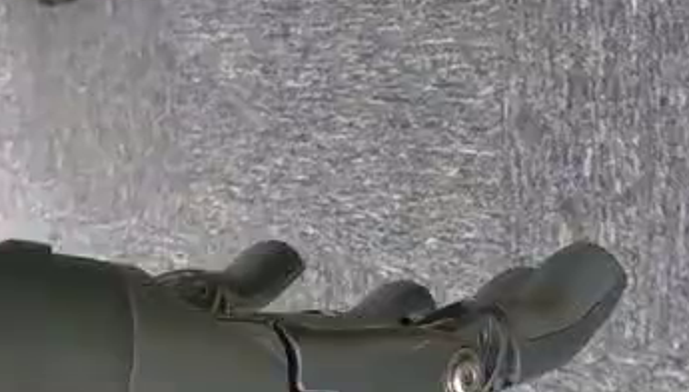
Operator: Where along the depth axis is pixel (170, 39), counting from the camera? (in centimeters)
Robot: 105.8 cm
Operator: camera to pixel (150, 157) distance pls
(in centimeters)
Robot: 113.0 cm
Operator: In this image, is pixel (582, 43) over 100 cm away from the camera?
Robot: No
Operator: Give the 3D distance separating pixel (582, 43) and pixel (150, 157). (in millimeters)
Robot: 639 mm
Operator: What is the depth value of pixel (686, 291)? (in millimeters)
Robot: 640 mm
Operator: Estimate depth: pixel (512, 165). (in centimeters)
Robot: 73.2 cm
